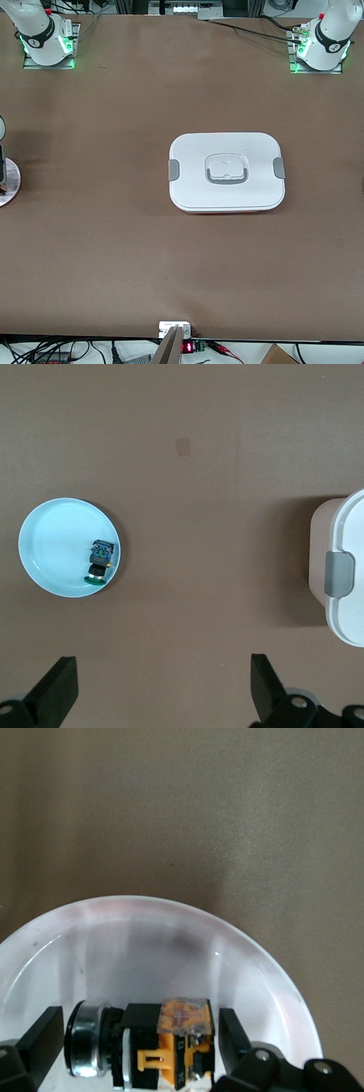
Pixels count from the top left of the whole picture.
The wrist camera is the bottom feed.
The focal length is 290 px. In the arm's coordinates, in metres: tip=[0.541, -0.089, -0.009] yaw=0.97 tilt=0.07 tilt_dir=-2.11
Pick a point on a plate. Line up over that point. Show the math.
Plate: pixel (147, 941)
Spot straight below the gripper: (144, 1017)
Error right in the image ~ 0.004 m
Error up in the image ~ 0.045 m
Image right, in the arm's axes = (cos(yaw), sin(yaw)) = (cos(0.97), sin(0.97)) = (0.565, 0.825)
Image up, in the arm's axes = (-sin(yaw), cos(yaw)) = (-0.825, 0.565)
Move = error right * image right + error up * image up = 0.004 * (0.565, 0.825) + 0.045 * (-0.825, 0.565) = (-0.035, 0.029) m
New position = tip + move = (0.541, -0.089) + (-0.035, 0.029) = (0.506, -0.060) m
Distance to move = sqrt((-0.035)**2 + 0.029**2) = 0.045 m
Lined up already (within 0.02 m)? 0.045 >= 0.02, so no
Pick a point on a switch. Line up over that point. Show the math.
Switch: pixel (169, 1047)
Spot straight below the gripper: (144, 1017)
Error right in the image ~ 0.016 m
Error up in the image ~ 0.007 m, ignoring height (the point only appears below the landing spot because of the viewpoint)
Image right, in the arm's axes = (cos(yaw), sin(yaw)) = (cos(0.97), sin(0.97)) = (0.565, 0.825)
Image up, in the arm's axes = (-sin(yaw), cos(yaw)) = (-0.825, 0.565)
Move = error right * image right + error up * image up = 0.016 * (0.565, 0.825) + 0.007 * (-0.825, 0.565) = (0.003, 0.017) m
New position = tip + move = (0.541, -0.089) + (0.003, 0.017) = (0.544, -0.072) m
Distance to move = sqrt(0.003**2 + 0.017**2) = 0.017 m
Lined up already (within 0.02 m)? 0.017 < 0.02, so yes
